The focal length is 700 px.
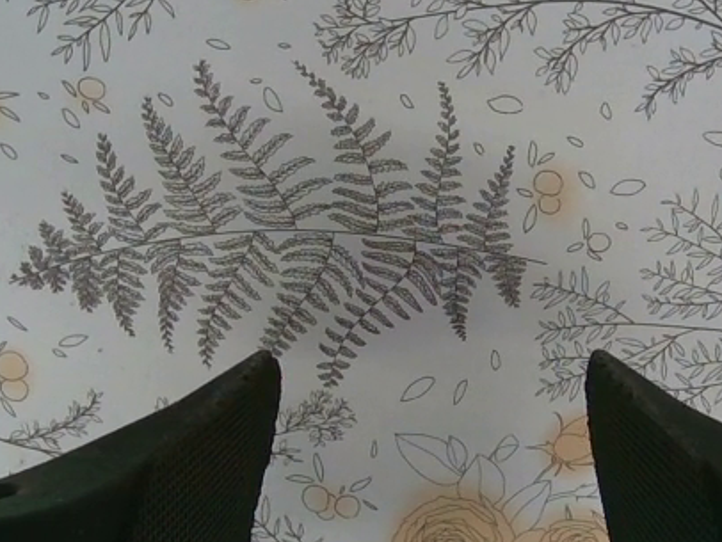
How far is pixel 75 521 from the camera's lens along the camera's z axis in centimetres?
7.0

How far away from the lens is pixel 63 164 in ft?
0.72

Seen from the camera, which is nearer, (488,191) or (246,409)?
(246,409)

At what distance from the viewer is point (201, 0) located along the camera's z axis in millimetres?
210

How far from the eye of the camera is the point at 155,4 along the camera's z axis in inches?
8.34

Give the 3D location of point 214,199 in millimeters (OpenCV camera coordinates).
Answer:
(-44, -22, 218)

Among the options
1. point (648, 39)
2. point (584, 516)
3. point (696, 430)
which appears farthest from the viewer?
point (584, 516)

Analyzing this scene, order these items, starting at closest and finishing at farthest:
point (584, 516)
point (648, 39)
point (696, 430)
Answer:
point (696, 430) < point (648, 39) < point (584, 516)

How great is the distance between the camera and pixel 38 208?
0.733 feet

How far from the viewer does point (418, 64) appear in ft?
0.68

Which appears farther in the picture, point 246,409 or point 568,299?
point 568,299

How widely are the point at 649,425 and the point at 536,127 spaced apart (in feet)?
0.42

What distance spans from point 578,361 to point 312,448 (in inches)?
3.53

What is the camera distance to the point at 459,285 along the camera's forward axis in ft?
0.71

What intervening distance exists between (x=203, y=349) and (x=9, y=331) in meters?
0.06

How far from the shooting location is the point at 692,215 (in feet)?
0.67

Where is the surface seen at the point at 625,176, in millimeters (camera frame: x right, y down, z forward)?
(80, -29, 206)

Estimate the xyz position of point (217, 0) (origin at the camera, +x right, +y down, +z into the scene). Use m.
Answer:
(-0.041, -0.079, 0.210)

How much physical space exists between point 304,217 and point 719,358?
138 mm

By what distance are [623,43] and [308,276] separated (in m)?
0.12

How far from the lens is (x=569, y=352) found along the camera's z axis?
215 mm

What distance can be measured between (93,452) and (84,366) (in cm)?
14.3

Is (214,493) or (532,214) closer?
(214,493)
